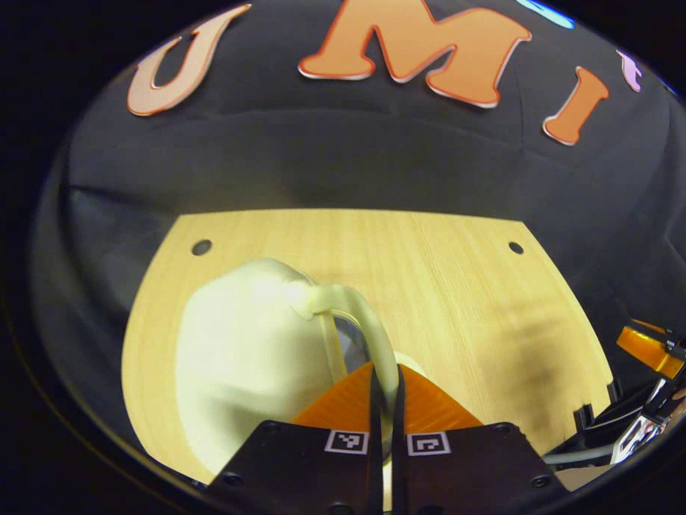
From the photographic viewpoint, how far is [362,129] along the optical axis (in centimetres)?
40.8

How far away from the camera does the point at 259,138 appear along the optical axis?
0.404 meters

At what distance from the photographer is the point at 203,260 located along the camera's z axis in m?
0.526

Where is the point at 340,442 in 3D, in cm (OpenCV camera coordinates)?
(-0.5, 7.5, 6.1)

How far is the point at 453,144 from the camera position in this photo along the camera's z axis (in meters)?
0.431

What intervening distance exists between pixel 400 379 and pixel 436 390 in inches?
0.90

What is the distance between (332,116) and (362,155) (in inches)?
4.77

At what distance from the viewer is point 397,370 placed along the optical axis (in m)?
0.120

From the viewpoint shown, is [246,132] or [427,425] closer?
[427,425]

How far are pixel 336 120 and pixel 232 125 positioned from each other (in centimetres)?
21.0

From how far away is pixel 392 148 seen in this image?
0.450m

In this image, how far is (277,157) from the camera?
1.458 feet

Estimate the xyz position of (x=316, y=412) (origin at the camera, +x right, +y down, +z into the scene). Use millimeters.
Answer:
(-16, 80, 88)

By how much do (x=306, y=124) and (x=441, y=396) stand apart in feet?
1.602

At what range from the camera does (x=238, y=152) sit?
0.427 metres

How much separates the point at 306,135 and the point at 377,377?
18.27 inches

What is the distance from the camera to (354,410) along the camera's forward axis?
9.0 cm

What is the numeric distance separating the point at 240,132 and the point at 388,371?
1.662ft

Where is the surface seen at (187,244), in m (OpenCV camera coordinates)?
(-0.436, -0.044, 0.560)
